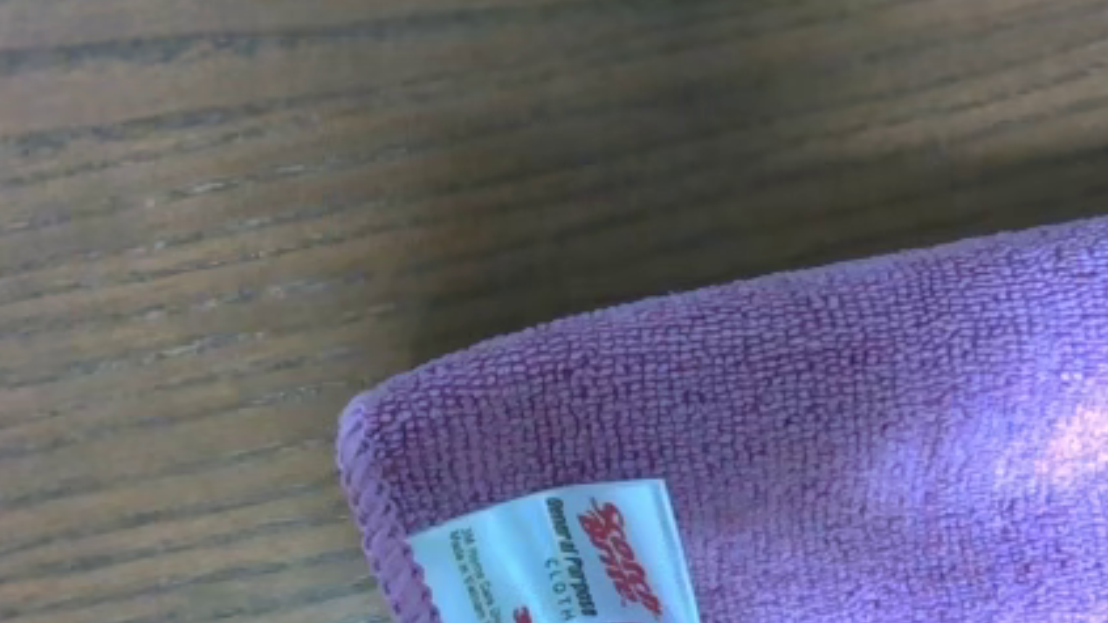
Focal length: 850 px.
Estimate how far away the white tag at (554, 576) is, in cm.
11.3
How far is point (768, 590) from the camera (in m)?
0.121
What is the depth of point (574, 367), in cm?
11.4
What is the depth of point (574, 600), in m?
0.113
